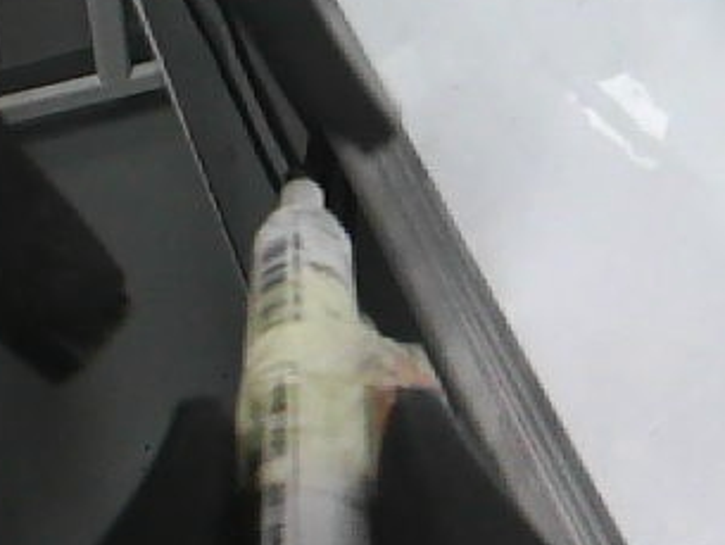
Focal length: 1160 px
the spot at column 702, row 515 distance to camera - 24.6 centimeters
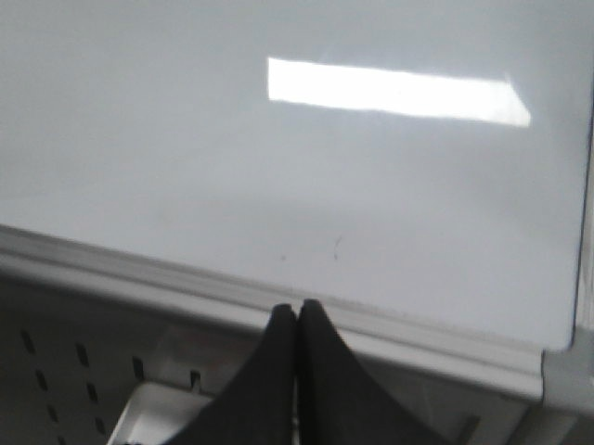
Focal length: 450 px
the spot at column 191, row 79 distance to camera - 21.9 centimeters
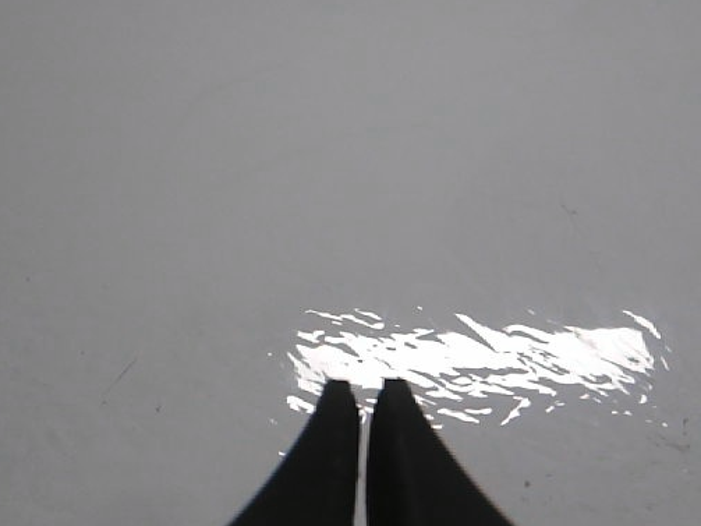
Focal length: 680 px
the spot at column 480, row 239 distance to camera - 31.1 centimeters
